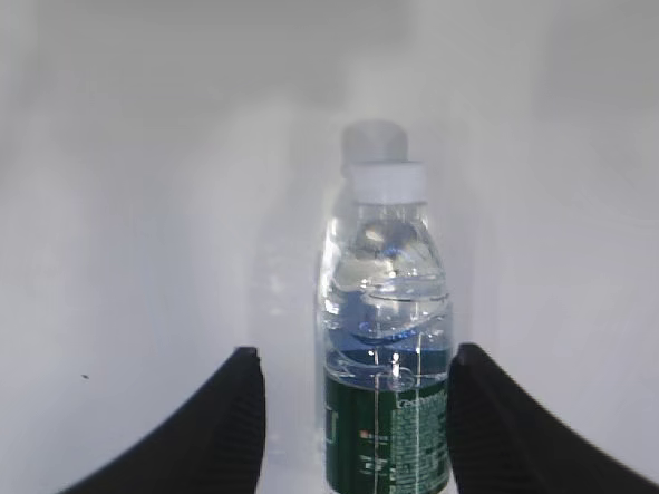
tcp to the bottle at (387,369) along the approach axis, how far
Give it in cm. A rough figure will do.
Approx. 9 cm
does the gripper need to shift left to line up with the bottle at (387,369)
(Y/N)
N
